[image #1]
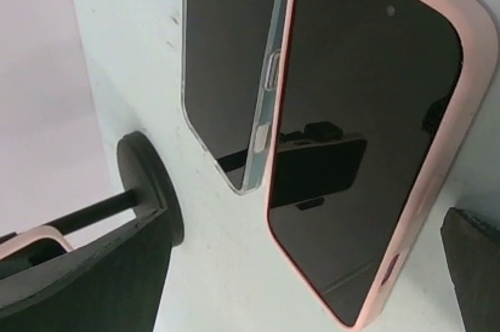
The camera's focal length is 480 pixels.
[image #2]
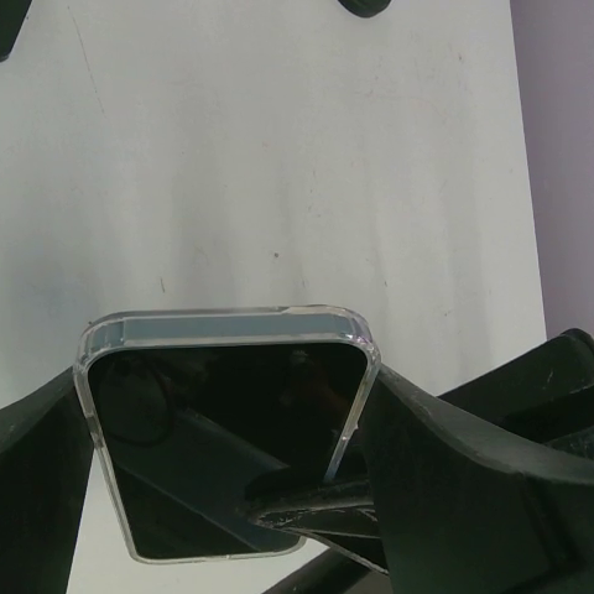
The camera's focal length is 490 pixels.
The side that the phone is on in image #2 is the left.
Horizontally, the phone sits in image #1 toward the right.
